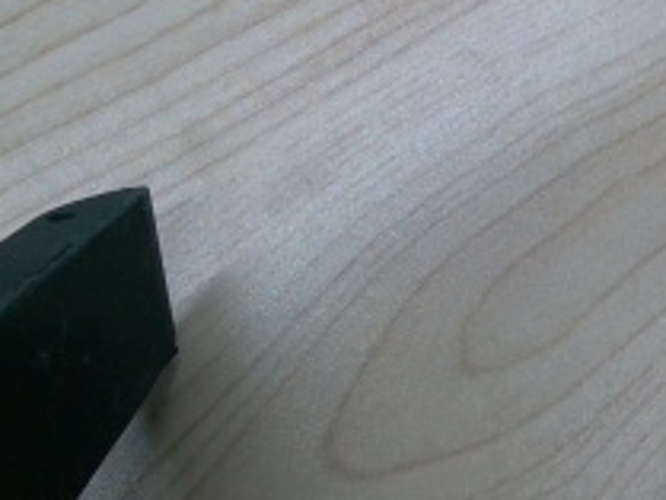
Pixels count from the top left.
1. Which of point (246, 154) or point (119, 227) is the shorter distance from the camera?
point (119, 227)
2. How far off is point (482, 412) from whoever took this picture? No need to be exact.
9 centimetres
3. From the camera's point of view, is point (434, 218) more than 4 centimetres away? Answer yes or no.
yes
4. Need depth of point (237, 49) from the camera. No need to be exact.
12 centimetres
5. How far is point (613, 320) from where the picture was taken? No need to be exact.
9 centimetres
